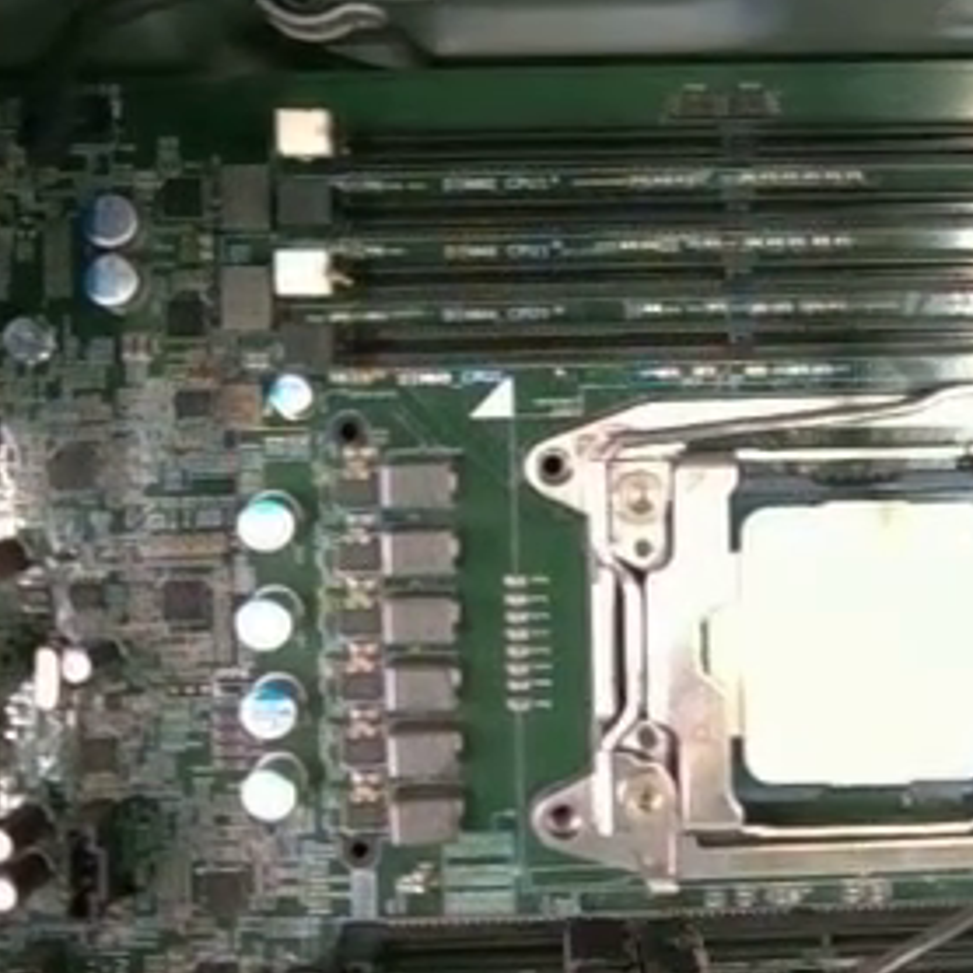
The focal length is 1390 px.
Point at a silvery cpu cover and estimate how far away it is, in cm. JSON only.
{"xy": [649, 603], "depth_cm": 21.3}
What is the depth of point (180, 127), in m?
0.216
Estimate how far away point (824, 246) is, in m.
0.217
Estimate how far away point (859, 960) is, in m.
0.215
